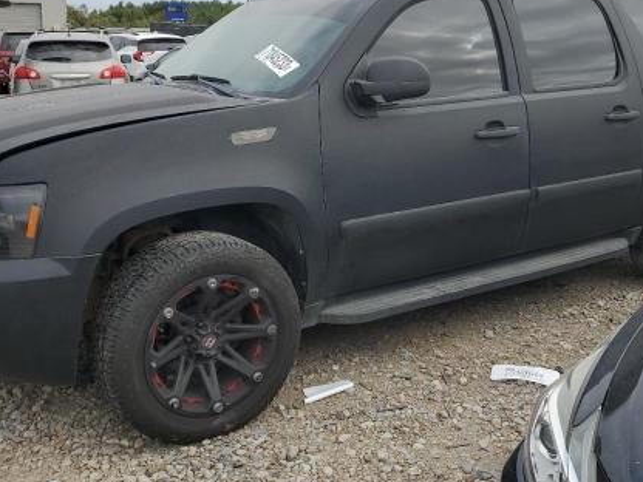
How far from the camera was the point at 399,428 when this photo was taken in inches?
125

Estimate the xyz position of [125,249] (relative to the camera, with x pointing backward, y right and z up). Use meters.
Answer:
(-3.04, -0.77, -0.03)

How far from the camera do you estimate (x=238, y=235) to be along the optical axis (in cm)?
324

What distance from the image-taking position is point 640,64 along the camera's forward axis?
13.8 feet

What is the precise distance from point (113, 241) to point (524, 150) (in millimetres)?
2012

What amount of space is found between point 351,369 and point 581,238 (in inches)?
59.9

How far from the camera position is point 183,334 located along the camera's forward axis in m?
2.94

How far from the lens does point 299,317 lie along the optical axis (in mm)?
3147

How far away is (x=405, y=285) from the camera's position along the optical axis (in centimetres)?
358

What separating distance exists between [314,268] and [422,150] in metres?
0.72

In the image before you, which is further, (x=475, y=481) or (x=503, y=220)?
(x=503, y=220)

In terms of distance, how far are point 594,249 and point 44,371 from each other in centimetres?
290

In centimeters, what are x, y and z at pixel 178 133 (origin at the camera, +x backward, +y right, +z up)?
(-289, -54, 41)

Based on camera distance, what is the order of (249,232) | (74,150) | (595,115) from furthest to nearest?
(595,115)
(249,232)
(74,150)

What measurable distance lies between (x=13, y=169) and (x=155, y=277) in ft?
2.01

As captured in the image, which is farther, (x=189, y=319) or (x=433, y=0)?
(x=433, y=0)

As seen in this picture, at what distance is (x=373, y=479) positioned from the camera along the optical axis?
2.87 metres

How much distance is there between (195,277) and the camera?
2.87 m

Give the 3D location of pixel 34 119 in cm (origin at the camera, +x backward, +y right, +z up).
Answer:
(-295, -110, 47)

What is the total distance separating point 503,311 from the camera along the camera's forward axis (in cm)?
433

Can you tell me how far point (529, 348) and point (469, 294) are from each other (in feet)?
1.69

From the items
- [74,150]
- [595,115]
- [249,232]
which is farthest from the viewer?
[595,115]

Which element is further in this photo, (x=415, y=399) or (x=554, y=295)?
(x=554, y=295)
